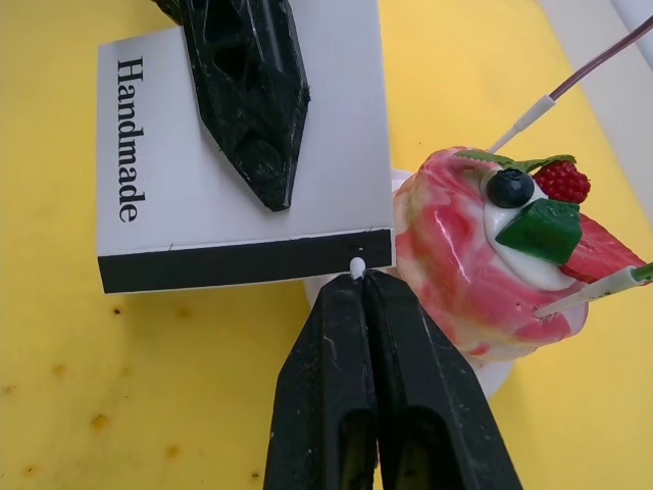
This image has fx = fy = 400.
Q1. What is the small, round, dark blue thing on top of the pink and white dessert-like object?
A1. A blueberry, or an imitation of one

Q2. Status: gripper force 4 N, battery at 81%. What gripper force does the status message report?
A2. 4 N

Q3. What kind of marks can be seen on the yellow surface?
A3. It has scattered small brownish spots.

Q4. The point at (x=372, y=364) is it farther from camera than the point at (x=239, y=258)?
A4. No

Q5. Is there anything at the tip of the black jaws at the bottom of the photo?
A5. Yes, a small rounded white tip is showing at the end of the jaws.

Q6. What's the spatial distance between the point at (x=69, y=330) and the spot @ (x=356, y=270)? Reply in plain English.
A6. Somewhere around 9.8 cm.

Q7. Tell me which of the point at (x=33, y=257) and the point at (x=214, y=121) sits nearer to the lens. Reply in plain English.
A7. Closer: the point at (x=214, y=121)

